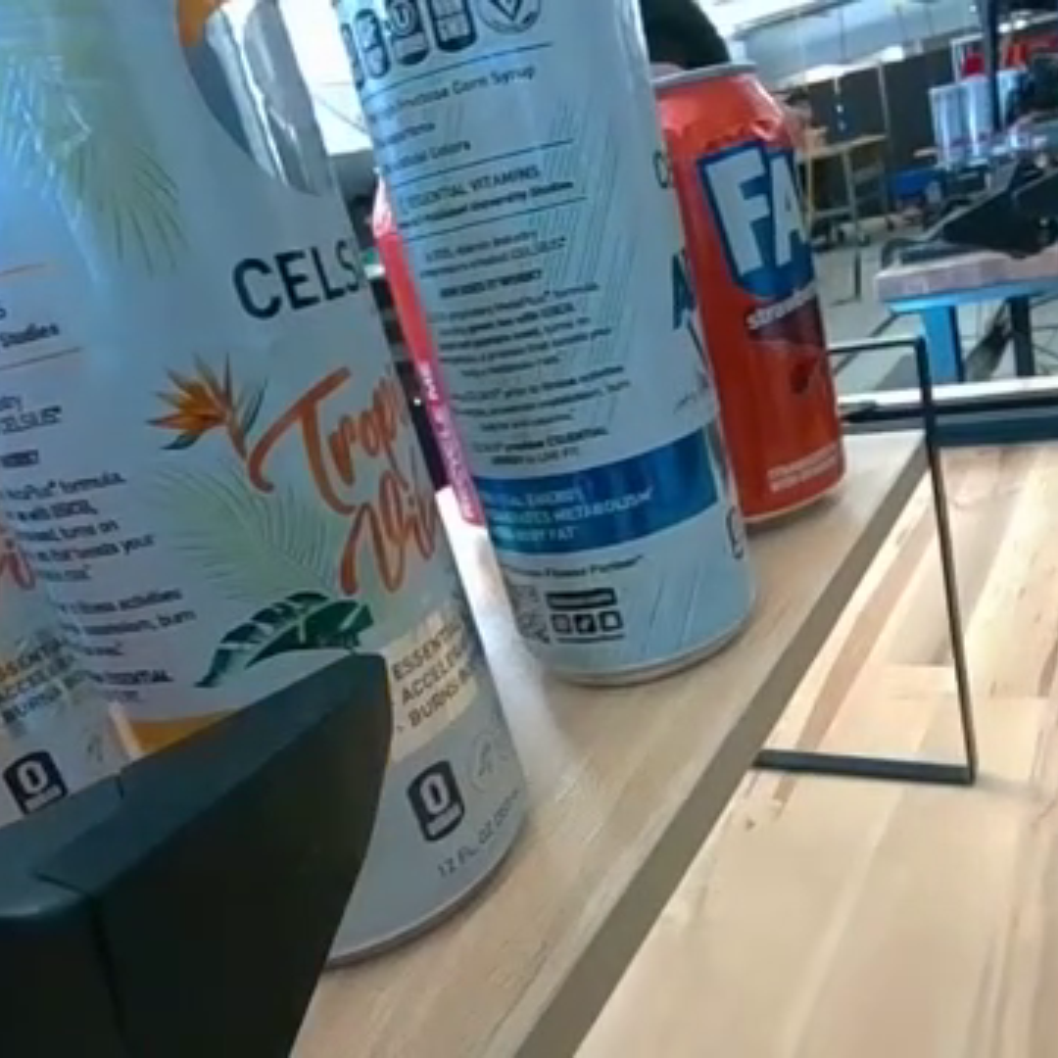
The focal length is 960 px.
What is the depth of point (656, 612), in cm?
20.0
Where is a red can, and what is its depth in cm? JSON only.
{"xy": [724, 119], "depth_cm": 24.1}
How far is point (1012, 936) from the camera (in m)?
0.303
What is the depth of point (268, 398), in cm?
12.2
